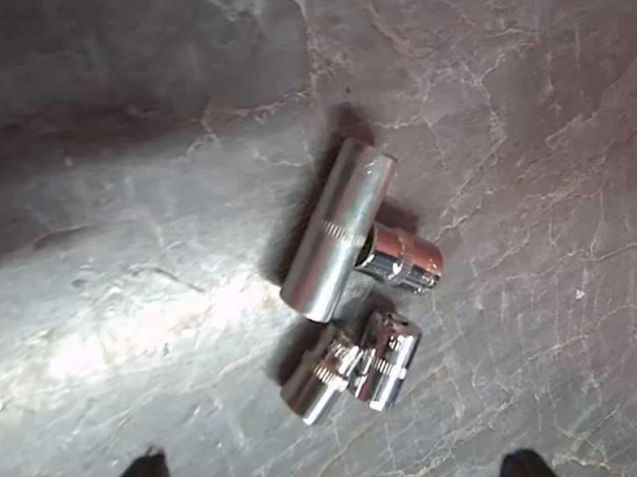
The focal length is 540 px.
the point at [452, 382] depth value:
8.5 inches
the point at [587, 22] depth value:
7.5 inches
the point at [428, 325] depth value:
7.9 inches
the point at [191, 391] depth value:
6.4 inches
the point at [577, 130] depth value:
8.1 inches
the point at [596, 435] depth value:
11.0 inches
